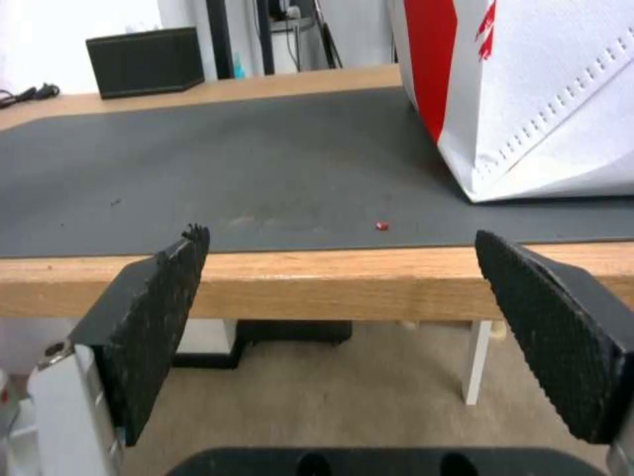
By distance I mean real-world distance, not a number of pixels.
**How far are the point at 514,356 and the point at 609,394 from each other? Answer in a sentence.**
A string stretched from the point at 514,356 to the point at 609,394 would measure 1244 millimeters.

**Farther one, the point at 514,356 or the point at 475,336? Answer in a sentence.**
Seen from the camera, of the point at 514,356 and the point at 475,336 the further one is the point at 514,356.

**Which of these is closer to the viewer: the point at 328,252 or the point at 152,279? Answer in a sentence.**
Weighing the point at 328,252 against the point at 152,279 for camera distance, the nearer is the point at 152,279.

